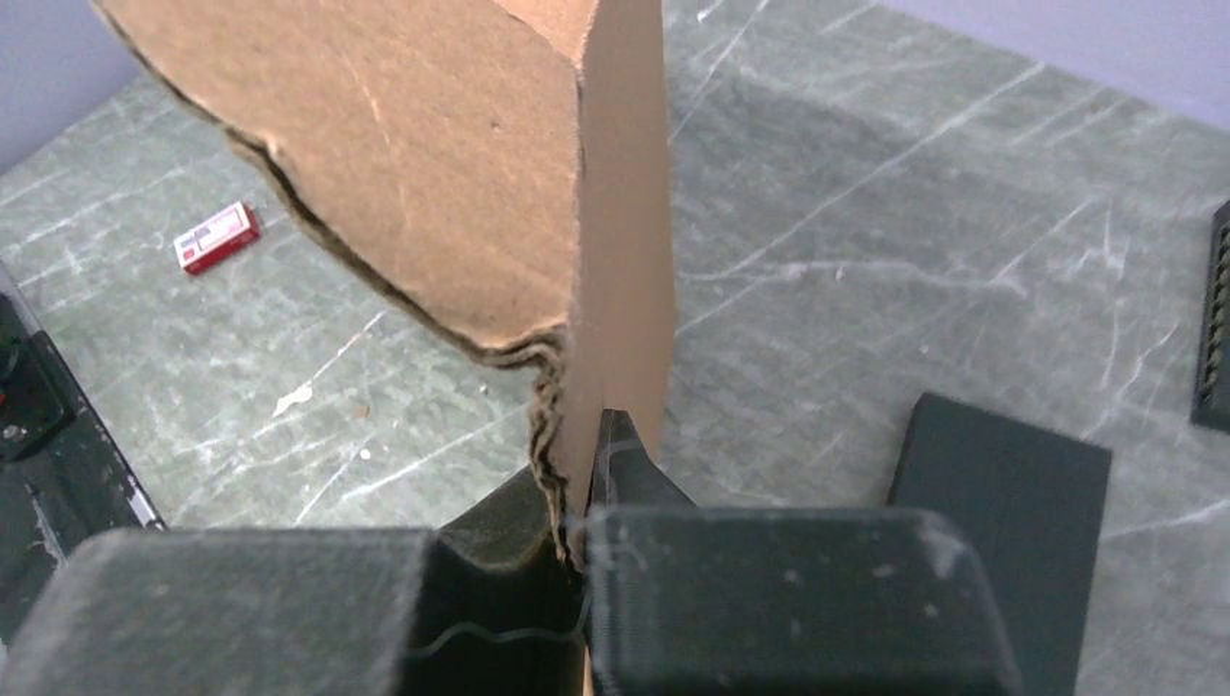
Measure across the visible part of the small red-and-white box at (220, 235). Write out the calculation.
Actual span ≈ 7.4 cm
Endpoints: (179, 261), (252, 217)
Span in pixels = √((252 − 179)² + (261 − 217)²) = 85 px
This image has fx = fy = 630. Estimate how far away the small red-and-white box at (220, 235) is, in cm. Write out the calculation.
Distance = focal length × actual span / span in pixels = 630 × 7.4 / 85 = 54.8 cm
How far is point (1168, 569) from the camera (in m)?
0.332
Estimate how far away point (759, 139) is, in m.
0.510
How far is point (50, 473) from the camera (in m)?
0.484
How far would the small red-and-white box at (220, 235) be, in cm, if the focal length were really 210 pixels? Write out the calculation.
Distance = focal length × actual span / span in pixels = 210 × 7.4 / 85 = 18.3 cm
